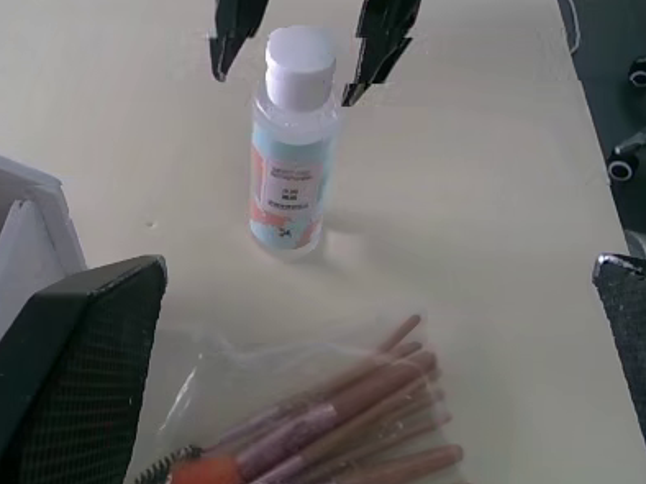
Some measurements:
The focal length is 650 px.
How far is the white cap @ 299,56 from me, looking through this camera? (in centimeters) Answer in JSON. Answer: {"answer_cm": 20.3}
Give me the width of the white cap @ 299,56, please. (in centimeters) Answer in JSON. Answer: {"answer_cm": 2.1}
